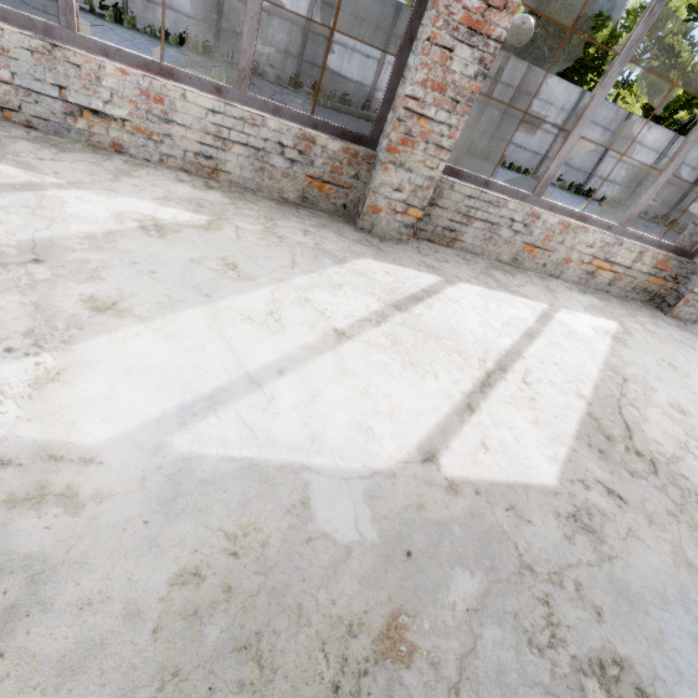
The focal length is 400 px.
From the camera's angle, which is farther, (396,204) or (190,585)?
(396,204)

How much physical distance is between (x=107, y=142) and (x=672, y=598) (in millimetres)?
5032

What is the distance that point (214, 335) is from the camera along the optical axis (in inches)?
89.5

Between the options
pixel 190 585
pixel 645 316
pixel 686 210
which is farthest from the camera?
pixel 686 210

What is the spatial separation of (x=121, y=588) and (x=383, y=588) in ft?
3.02

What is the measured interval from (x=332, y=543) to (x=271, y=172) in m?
3.34

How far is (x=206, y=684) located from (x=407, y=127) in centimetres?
381

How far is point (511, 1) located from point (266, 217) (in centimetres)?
252

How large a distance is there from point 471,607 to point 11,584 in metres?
1.60

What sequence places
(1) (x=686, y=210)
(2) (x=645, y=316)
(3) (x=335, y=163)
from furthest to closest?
(1) (x=686, y=210) > (2) (x=645, y=316) > (3) (x=335, y=163)

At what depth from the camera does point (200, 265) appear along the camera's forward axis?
272cm

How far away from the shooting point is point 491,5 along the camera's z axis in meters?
2.92

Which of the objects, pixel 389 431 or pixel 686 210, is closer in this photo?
pixel 389 431

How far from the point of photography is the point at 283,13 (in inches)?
553

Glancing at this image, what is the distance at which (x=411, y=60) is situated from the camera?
3265mm

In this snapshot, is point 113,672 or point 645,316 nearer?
point 113,672

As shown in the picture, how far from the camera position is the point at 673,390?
12.2 feet

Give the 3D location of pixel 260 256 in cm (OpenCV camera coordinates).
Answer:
(-68, -72, 306)

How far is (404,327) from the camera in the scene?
2.99m

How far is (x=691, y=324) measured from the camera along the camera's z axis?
213 inches

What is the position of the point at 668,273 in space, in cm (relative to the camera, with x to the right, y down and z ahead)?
(418, -98, 511)

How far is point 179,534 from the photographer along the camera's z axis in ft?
4.84

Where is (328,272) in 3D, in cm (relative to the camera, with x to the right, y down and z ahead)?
(-16, -62, 322)
